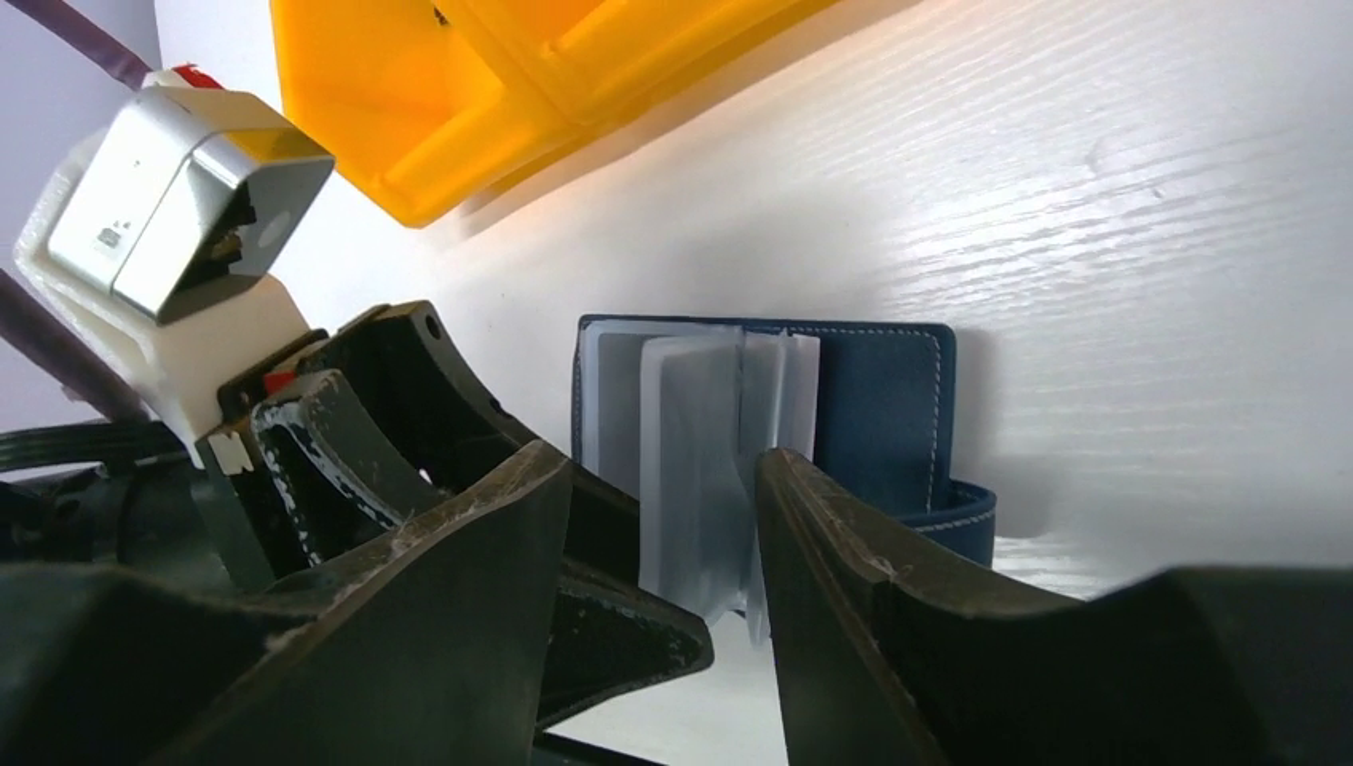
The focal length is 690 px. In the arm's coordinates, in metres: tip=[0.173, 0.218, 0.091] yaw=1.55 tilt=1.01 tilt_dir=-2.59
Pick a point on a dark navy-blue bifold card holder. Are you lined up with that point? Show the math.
Dark navy-blue bifold card holder: pixel (886, 375)
Going straight down, the gripper lands at: (836, 424)
Gap right in the image ≈ 0.015 m
Gap up in the image ≈ 0.015 m
Image right, in the arm's axes = (cos(yaw), sin(yaw)) = (cos(1.55), sin(1.55)) = (0.021, 1.000)
Image up, in the arm's axes = (-sin(yaw), cos(yaw)) = (-1.000, 0.021)
Move = gap right × image right + gap up × image up = 0.015 × (0.021, 1.000) + 0.015 × (-1.000, 0.021) = (-0.015, 0.015) m
Target = tip + move = (0.173, 0.218) + (-0.015, 0.015) = (0.158, 0.233) m
Length of the move = √((-0.015)² + 0.015²) = 0.021 m
Lined up (within 0.02 m)? 0.021 ≥ 0.02, so no
